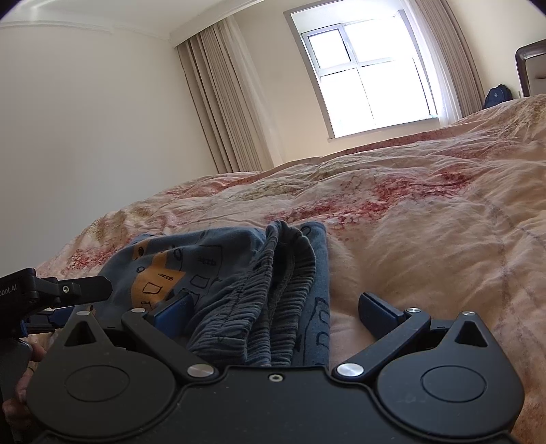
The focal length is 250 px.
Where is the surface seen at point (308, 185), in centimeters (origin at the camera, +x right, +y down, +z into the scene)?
(5.0, -7.6, 38.6)

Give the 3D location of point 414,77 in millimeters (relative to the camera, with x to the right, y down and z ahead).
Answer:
(1834, -2091, 2531)

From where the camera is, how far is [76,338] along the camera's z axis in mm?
62

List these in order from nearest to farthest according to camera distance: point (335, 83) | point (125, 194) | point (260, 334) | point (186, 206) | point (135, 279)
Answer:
point (260, 334) → point (135, 279) → point (186, 206) → point (125, 194) → point (335, 83)

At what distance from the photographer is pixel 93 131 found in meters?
1.406

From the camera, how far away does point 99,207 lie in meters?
1.444

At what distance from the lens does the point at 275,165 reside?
2686 millimetres

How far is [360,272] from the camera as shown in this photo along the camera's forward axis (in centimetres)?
14.0

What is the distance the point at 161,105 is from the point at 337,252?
2.650m

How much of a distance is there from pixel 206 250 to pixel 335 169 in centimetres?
29.7

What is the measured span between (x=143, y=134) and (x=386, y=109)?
285.5 centimetres

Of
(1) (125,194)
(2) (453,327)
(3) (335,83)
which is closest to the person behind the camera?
(2) (453,327)

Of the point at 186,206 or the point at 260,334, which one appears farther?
the point at 186,206

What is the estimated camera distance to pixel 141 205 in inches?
27.05

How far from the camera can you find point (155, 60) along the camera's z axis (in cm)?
204.1

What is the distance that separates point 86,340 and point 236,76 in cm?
297.5

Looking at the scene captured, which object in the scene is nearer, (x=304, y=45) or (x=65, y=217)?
(x=65, y=217)

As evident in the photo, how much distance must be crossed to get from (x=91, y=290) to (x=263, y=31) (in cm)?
317.2

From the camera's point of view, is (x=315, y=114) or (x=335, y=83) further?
(x=335, y=83)

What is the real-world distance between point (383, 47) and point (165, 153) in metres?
3.009

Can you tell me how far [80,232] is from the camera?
4.213 ft

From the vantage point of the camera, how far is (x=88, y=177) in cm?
137.1

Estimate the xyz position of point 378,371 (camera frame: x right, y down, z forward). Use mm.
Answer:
(27, 36, 57)
